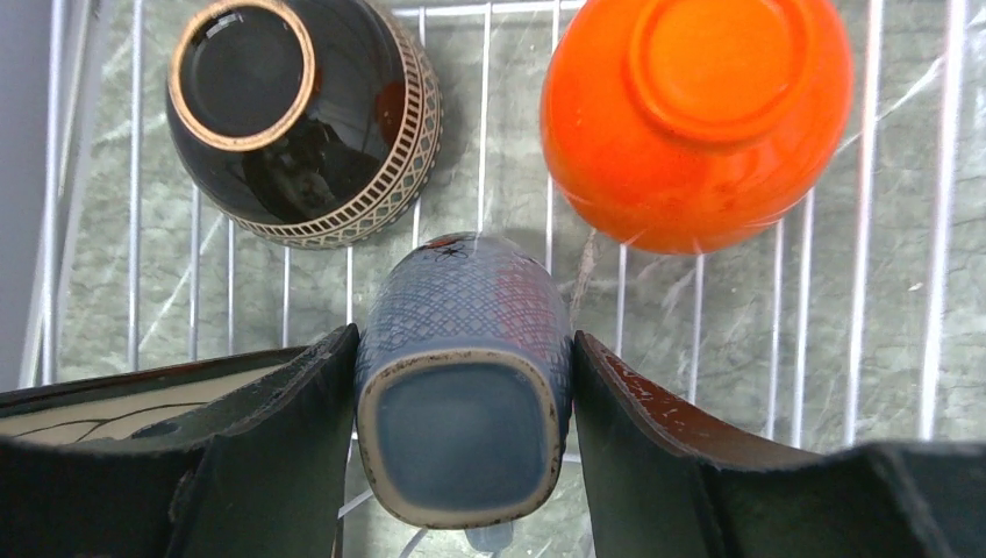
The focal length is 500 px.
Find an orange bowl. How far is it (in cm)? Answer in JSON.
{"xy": [697, 98], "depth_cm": 14.4}
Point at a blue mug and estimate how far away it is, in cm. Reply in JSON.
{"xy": [463, 357], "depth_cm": 10.5}
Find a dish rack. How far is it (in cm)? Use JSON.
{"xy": [809, 330], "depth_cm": 21.9}
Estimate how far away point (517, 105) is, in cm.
23.6
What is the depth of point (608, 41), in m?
0.16
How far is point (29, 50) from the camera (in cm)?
29.6
